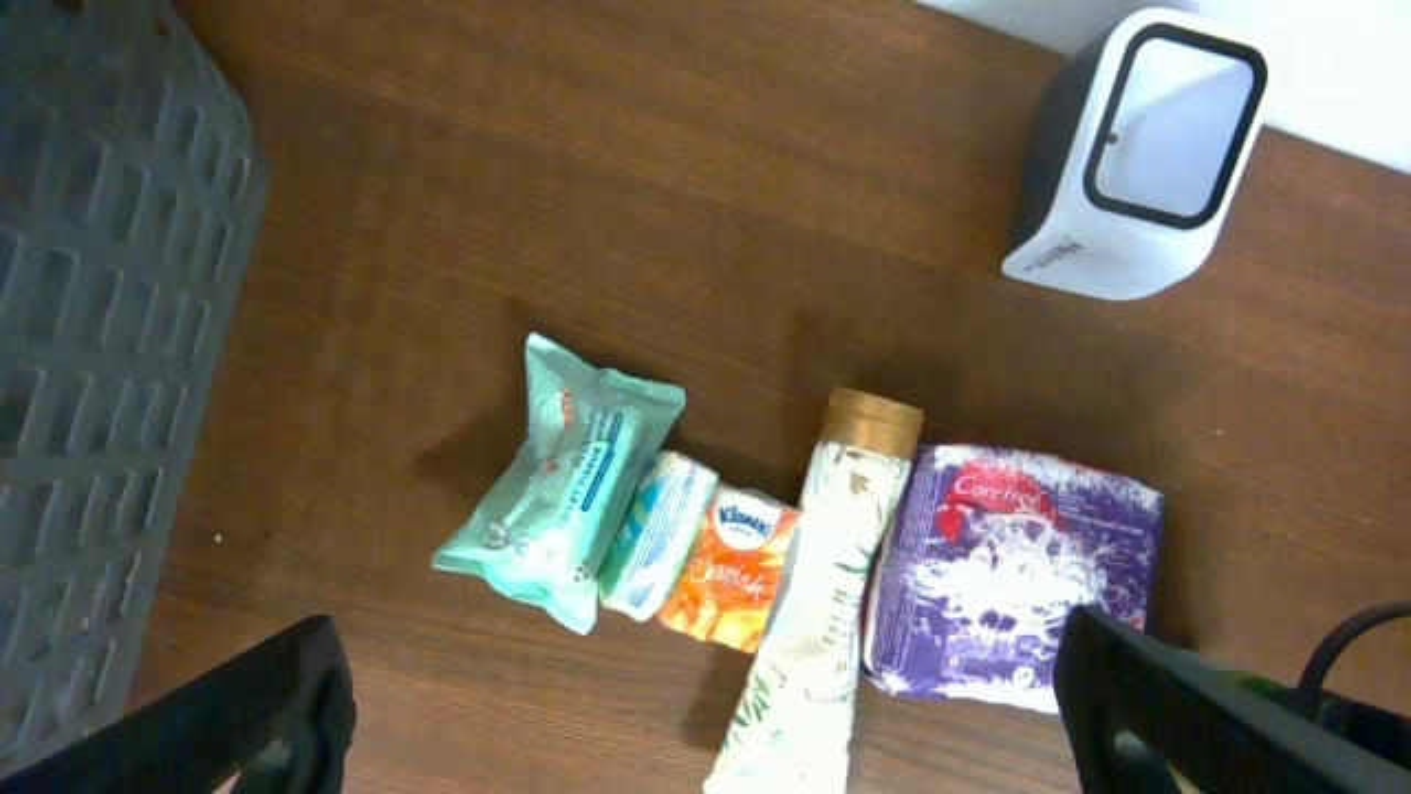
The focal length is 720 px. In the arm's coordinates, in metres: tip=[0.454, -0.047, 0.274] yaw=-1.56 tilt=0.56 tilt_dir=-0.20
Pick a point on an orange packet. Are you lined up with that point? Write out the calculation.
Orange packet: at (717, 605)
Spot straight below the gripper: (638, 518)
Offset right in the image: about 0.040 m
Offset up in the image: about -0.042 m
Image right, in the arm's axes = (cos(yaw), sin(yaw)) = (cos(-1.56), sin(-1.56)) = (0.011, -1.000)
Image up, in the arm's axes = (-sin(yaw), cos(yaw)) = (1.000, 0.011)
Move = offset right * image right + offset up * image up = 0.040 * (0.011, -1.000) + (-0.042) * (1.000, 0.011) = (-0.042, -0.040) m
Target = tip + move = (0.454, -0.047) + (-0.042, -0.040) = (0.412, -0.087) m
Length of the move = sqrt((-0.042)^2 + (-0.040)^2) = 0.058 m
Lined up (within 0.02 m)? 0.058 >= 0.02, so no
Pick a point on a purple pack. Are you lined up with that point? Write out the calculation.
Purple pack: at (1026, 530)
Spot straight below the gripper: (638, 518)
Offset right in the image: about 0.181 m
Offset up in the image: about -0.005 m
Image right, in the arm's axes = (cos(yaw), sin(yaw)) = (cos(-1.56), sin(-1.56)) = (0.011, -1.000)
Image up, in the arm's axes = (-sin(yaw), cos(yaw)) = (1.000, 0.011)
Move = offset right * image right + offset up * image up = 0.181 * (0.011, -1.000) + (-0.005) * (1.000, 0.011) = (-0.003, -0.181) m
Target = tip + move = (0.454, -0.047) + (-0.003, -0.181) = (0.451, -0.228) m
Length of the move = sqrt((-0.003)^2 + (-0.181)^2) = 0.181 m
Lined up (within 0.02 m)? 0.181 >= 0.02, so no
